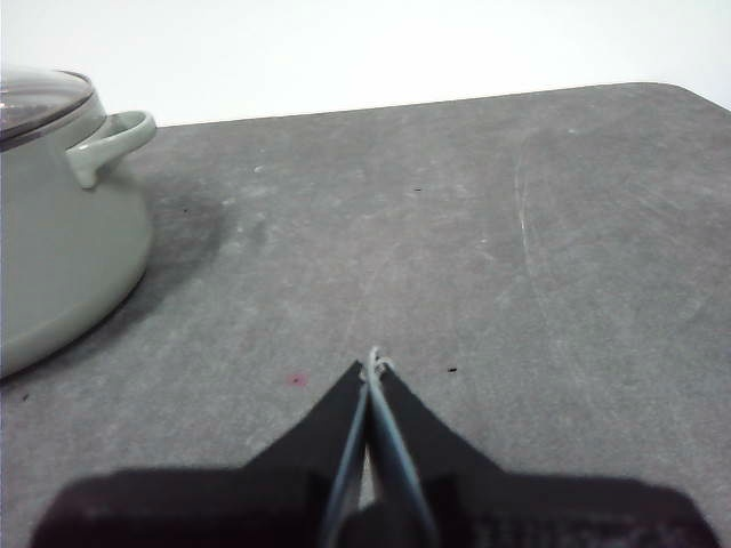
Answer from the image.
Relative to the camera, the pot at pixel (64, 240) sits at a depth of 29 centimeters.
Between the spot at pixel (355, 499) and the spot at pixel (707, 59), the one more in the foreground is the spot at pixel (355, 499).
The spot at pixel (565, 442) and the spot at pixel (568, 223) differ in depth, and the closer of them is the spot at pixel (565, 442).
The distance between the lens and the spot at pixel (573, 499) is 6 centimeters.
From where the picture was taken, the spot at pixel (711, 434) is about 24 centimeters away.
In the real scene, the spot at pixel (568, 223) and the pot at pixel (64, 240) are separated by 35 centimeters, point to point.
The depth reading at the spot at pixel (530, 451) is 24 centimeters.
